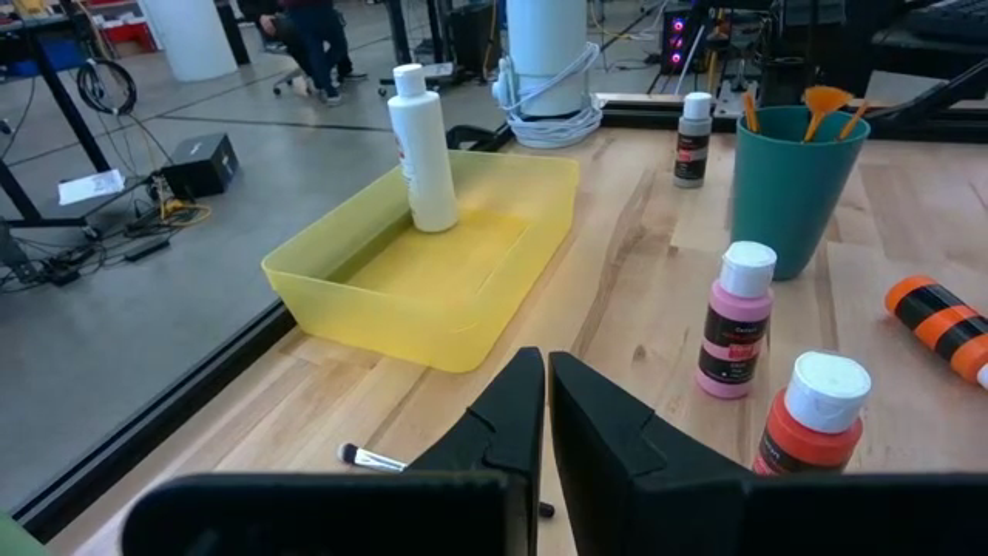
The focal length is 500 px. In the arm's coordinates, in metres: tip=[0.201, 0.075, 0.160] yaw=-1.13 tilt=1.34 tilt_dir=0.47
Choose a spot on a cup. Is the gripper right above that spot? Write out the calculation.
Cup: at (791, 172)
Going straight down, the gripper lands: below the image
Offset right in the image ≈ 0.190 m
Offset up in the image ≈ 0.258 m
Image right, in the arm's axes = (cos(yaw), sin(yaw)) = (cos(-1.13), sin(-1.13)) = (0.427, -0.904)
Image up, in the arm's axes = (-sin(yaw), cos(yaw)) = (0.904, 0.427)
Move = offset right · image right + offset up · image up = 0.190 · (0.427, -0.904) + 0.258 · (0.904, 0.427) = (0.314, -0.062) m
Goal = tip + move = (0.201, 0.075) + (0.314, -0.062) = (0.515, 0.013) m
Length of the move = √(0.314² + (-0.062)²) = 0.320 m
Lined up (within 0.02 m)? 0.320 ≥ 0.02, so no
